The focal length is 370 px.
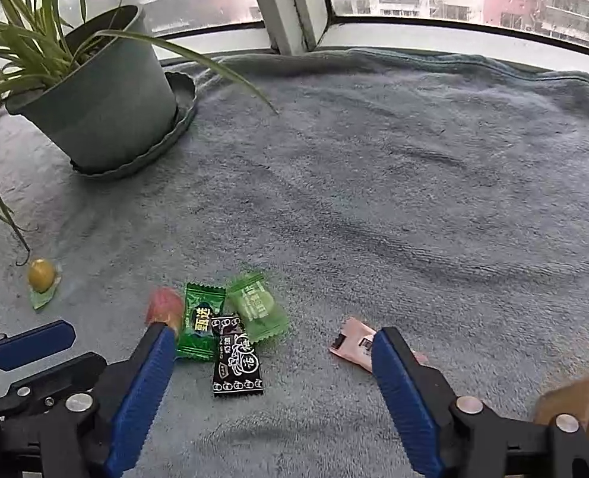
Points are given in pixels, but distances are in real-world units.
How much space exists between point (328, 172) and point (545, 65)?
9.63 inches

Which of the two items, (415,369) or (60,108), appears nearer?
(415,369)

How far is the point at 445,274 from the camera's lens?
0.20m

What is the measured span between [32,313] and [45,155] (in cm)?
23.4

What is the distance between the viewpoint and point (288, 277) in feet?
0.73

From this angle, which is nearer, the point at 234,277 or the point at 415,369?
the point at 415,369

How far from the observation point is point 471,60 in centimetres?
27.5

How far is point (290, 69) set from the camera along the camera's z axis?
330 mm

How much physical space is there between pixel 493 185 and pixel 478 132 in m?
0.05

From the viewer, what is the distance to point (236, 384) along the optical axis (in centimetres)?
19.2

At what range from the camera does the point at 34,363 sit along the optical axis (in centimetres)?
22.7

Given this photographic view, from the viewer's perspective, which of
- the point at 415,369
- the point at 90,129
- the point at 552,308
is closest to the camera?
the point at 415,369

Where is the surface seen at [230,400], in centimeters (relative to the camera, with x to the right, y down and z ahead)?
(-3.5, 9.2, 19.1)

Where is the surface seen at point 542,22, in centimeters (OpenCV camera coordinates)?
(25.0, -21.1, 25.1)

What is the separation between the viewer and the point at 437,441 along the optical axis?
0.07 metres

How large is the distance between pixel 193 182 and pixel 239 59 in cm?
15.7

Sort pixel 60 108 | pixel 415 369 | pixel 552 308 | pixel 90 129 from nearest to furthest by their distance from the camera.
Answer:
pixel 415 369
pixel 552 308
pixel 60 108
pixel 90 129

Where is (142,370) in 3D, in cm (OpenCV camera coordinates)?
(-3.9, 3.5, 8.5)

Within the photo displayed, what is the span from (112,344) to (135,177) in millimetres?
157

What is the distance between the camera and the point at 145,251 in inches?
10.22

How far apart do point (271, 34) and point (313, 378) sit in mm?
321

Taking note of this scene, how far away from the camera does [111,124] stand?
0.887ft

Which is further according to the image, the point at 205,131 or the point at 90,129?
the point at 205,131
